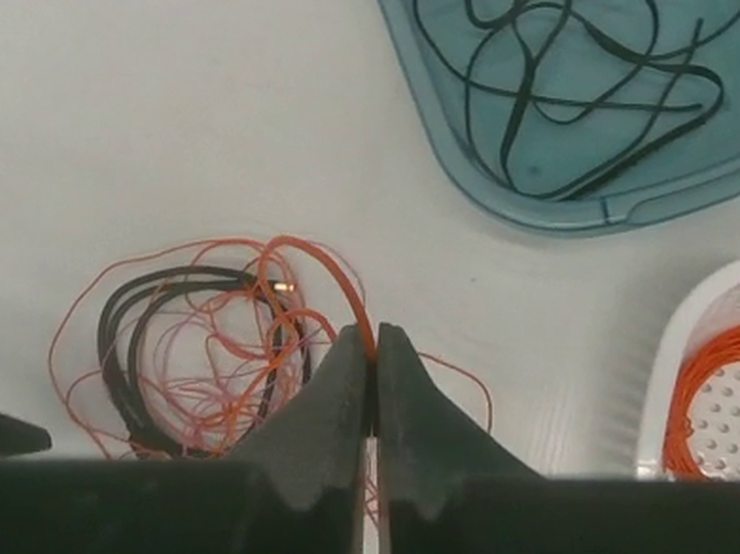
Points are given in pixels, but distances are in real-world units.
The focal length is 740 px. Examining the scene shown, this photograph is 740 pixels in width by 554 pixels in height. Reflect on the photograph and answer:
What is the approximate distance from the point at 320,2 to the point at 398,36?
12.7cm

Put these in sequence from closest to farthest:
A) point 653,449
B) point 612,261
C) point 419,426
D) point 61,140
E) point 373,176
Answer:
point 419,426 → point 653,449 → point 612,261 → point 373,176 → point 61,140

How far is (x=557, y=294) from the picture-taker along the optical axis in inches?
18.31

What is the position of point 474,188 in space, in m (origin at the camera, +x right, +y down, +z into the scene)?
(0.057, -0.049, 0.402)

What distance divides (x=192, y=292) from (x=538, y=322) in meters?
0.23

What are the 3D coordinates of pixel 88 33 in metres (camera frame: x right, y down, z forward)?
(-0.215, -0.186, 0.557)

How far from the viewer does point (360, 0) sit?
20.63 inches

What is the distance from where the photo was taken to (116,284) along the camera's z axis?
0.51 meters

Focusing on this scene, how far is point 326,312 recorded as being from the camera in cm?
48.7

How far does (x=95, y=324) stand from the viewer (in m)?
0.51

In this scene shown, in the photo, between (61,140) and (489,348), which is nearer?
(489,348)

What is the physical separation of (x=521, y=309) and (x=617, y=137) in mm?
129

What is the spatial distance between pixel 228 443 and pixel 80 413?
0.351ft

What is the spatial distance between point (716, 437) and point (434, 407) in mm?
395

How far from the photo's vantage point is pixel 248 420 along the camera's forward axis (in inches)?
18.92

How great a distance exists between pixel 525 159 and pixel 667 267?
0.11m

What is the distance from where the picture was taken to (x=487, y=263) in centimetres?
47.6

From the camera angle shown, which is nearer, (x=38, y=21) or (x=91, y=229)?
(x=91, y=229)

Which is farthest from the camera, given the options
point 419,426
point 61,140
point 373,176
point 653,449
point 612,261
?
point 61,140

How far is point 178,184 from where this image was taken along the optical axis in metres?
0.52

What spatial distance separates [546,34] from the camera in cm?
49.3

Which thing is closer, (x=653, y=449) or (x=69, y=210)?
(x=653, y=449)

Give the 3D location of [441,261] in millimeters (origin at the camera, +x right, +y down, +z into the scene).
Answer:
(47, -10, 480)
